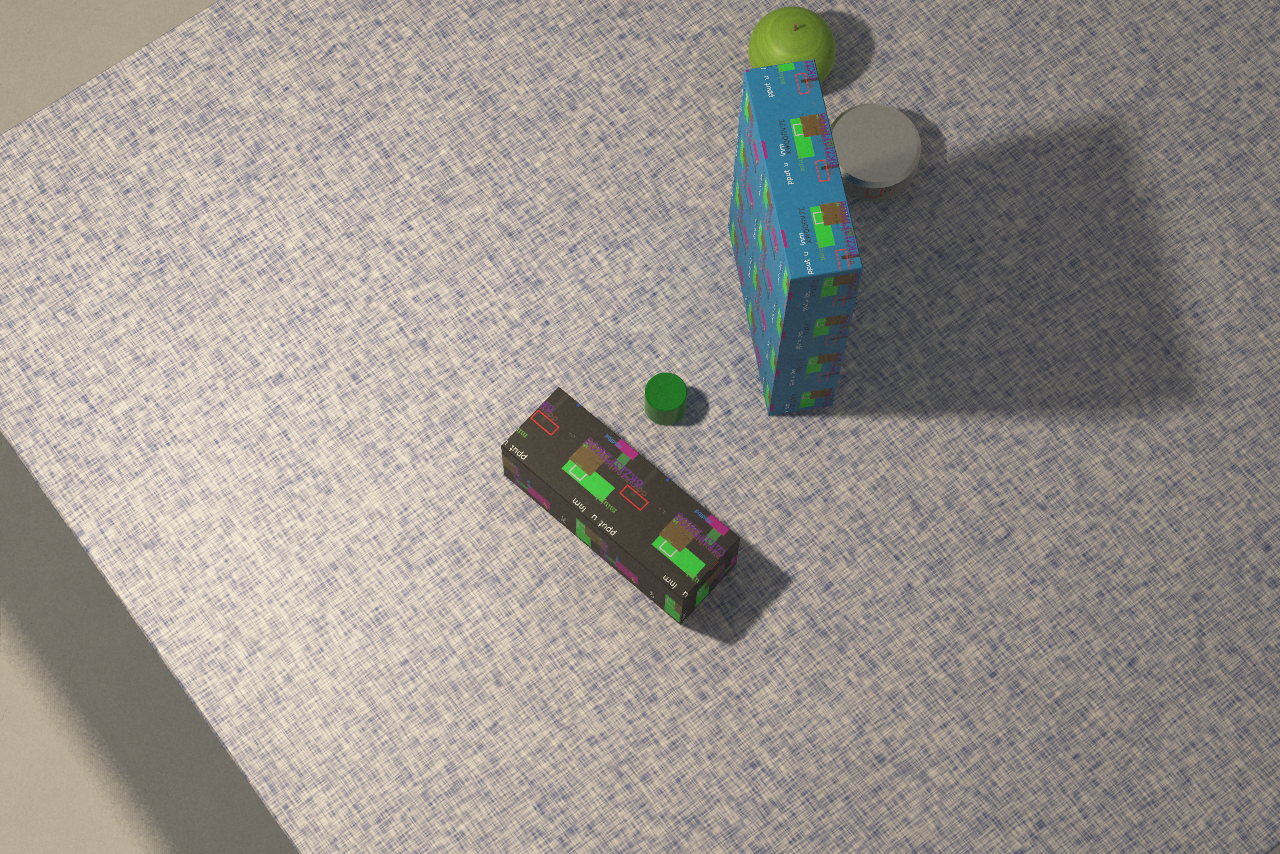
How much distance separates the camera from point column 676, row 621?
Point column 676, row 621 is at a depth of 2.15m.
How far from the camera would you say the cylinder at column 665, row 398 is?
The camera depth at the cylinder at column 665, row 398 is 2.19m.
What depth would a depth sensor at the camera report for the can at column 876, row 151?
The distance from the camera to the can at column 876, row 151 is 2.27m.
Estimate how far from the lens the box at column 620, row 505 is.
From where the picture was taken, the box at column 620, row 505 is about 2.11m away.
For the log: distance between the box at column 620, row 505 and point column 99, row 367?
The segment joining the box at column 620, row 505 and point column 99, row 367 has a length of 0.48m.
